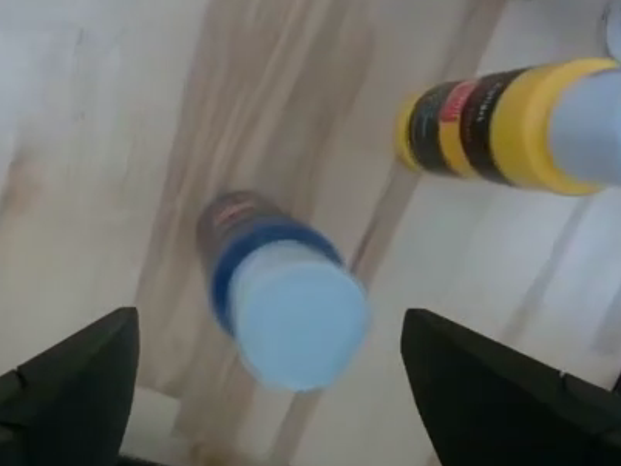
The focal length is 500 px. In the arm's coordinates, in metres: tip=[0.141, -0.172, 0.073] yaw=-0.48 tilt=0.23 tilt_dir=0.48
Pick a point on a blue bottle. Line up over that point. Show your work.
Blue bottle: pixel (283, 298)
Going straight down, the gripper lands at: (284, 329)
Gap right in the image ~ -0.003 m
Gap up in the image ~ 0.011 m
Image right, in the arm's axes = (cos(yaw), sin(yaw)) = (cos(-0.48), sin(-0.48)) = (0.887, -0.462)
Image up, in the arm's axes = (-sin(yaw), cos(yaw)) = (0.462, 0.887)
Move = gap right * image right + gap up * image up = -0.003 * (0.887, -0.462) + 0.011 * (0.462, 0.887) = (0.002, 0.011) m
Target = tip + move = (0.141, -0.172) + (0.002, 0.011) = (0.143, -0.161) m
Distance to move = sqrt(0.002**2 + 0.011**2) = 0.011 m
Lined up before the move (within 0.02 m)? 0.011 < 0.02, so yes
